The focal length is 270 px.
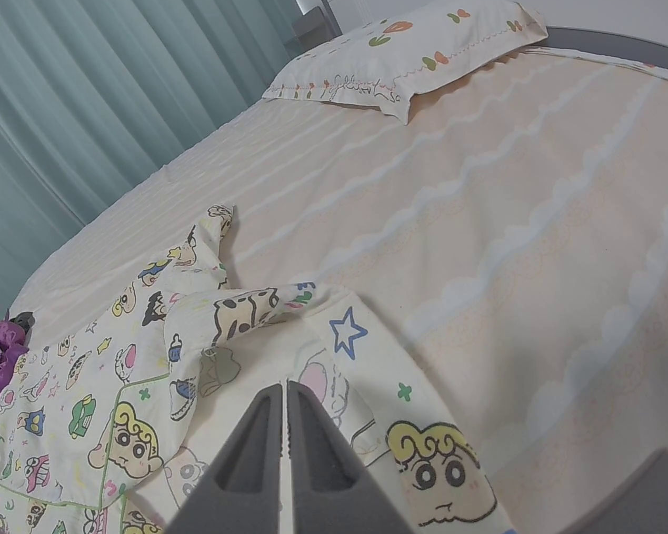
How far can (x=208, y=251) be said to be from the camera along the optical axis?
0.773 ft

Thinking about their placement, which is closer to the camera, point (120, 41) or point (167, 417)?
point (167, 417)

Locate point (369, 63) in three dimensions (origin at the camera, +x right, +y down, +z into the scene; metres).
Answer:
(0.064, -0.291, 0.339)

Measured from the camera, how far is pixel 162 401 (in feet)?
0.460

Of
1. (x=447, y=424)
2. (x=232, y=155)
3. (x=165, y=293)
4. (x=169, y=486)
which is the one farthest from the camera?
(x=232, y=155)

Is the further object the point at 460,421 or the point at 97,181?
the point at 97,181

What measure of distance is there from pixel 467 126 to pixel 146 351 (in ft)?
1.239

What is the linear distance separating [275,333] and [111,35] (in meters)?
1.553

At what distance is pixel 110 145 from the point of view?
0.985 meters

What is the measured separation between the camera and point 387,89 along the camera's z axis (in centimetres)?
31.8

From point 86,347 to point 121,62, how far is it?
1371 millimetres

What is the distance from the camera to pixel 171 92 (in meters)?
1.003

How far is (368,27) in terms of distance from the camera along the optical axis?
0.611 m

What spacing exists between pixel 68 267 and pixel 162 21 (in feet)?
3.887

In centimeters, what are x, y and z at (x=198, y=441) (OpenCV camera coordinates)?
(-7.6, 10.8, 13.6)

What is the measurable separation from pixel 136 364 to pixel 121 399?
53 millimetres

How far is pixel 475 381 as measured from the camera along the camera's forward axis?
0.119 meters

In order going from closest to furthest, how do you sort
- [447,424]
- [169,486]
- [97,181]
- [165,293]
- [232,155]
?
[447,424] < [169,486] < [165,293] < [232,155] < [97,181]

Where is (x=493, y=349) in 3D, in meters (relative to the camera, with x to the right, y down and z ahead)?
(0.078, 0.040, 0.125)

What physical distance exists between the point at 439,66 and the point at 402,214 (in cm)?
27.5

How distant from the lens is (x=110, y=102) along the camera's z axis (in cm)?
87.7

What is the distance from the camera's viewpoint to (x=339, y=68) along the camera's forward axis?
41.4 centimetres

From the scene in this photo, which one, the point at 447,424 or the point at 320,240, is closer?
the point at 447,424
